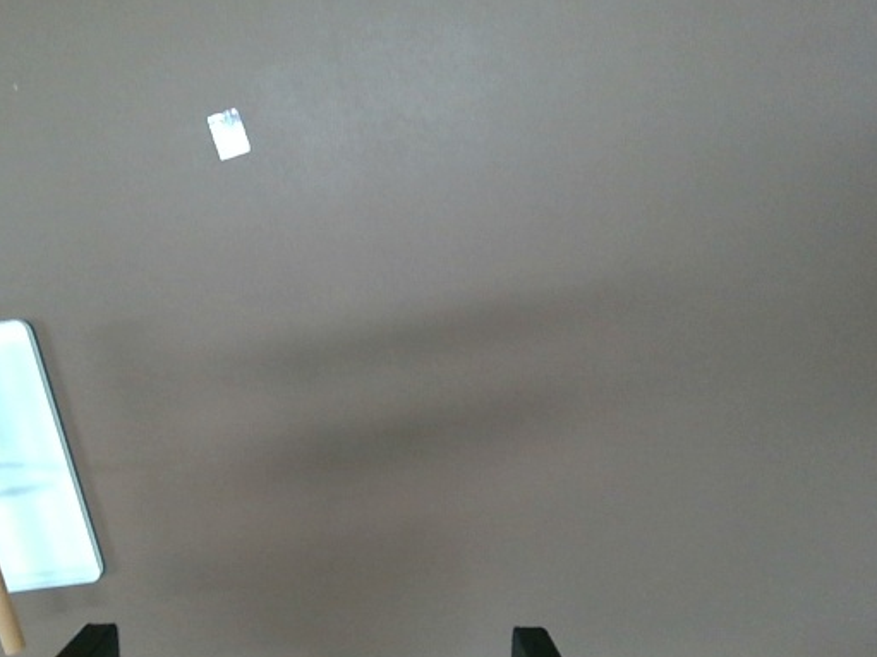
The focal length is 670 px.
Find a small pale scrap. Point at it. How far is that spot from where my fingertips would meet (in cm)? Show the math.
Where the fingertips would meet: at (318, 639), depth ≈ 16.4 cm
Small pale scrap: at (227, 127), depth ≈ 49.6 cm
Forward = object depth − fingertip depth = 49.6 − 16.4 = 33.2 cm
Right of the fingertips ≈ -8.9 cm
Down from the fingertips ≈ -25.7 cm
Straight-line distance = √(forward² + right² + down²) = √(33.2² + (-8.9)² + (-25.7)²) = 42.9 cm
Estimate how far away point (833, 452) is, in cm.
54.5
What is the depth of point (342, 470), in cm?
56.8
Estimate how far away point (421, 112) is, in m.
0.49
